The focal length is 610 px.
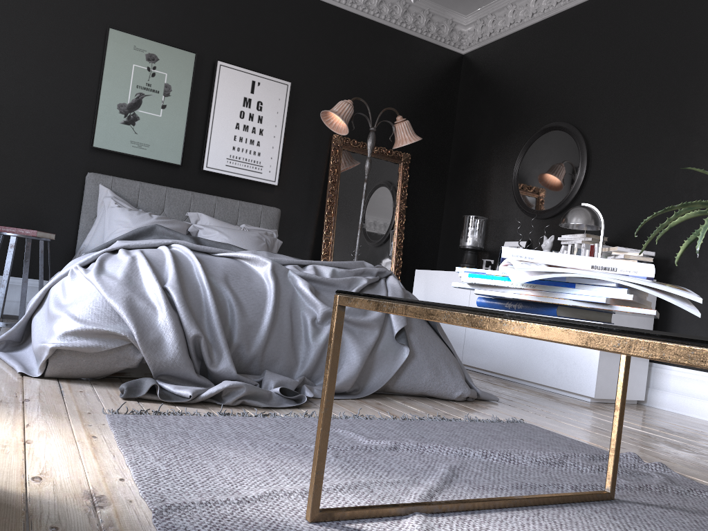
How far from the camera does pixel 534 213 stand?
5855 mm

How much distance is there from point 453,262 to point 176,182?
312 centimetres

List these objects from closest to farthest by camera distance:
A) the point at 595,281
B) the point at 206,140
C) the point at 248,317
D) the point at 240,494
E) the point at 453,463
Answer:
the point at 595,281
the point at 240,494
the point at 453,463
the point at 248,317
the point at 206,140

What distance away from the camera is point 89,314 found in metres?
2.81

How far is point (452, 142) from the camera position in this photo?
7242 mm

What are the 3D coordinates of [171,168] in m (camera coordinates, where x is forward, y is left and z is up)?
(5.71, 1.70, 1.02)

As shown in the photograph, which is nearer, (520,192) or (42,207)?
(42,207)

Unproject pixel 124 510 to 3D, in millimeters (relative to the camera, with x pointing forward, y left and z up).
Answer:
(1409, 527, -535)

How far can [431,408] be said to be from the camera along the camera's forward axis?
10.8 feet

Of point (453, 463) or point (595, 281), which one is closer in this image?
point (595, 281)

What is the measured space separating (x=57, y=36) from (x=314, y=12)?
97.7 inches

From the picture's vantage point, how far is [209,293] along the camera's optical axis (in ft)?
9.98

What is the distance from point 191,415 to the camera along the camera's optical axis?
239cm

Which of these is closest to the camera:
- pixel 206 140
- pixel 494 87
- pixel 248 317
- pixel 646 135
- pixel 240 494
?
pixel 240 494

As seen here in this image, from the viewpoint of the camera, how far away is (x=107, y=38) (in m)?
5.35

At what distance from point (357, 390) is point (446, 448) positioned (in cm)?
113

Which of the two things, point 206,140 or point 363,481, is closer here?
point 363,481

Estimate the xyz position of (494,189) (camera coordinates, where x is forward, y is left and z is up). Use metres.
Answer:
(6.48, -1.49, 0.93)

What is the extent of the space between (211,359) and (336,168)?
3.89 m

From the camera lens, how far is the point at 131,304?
9.35 ft

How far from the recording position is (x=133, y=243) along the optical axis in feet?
10.9

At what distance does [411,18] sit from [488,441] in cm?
553

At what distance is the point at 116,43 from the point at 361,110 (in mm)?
2513
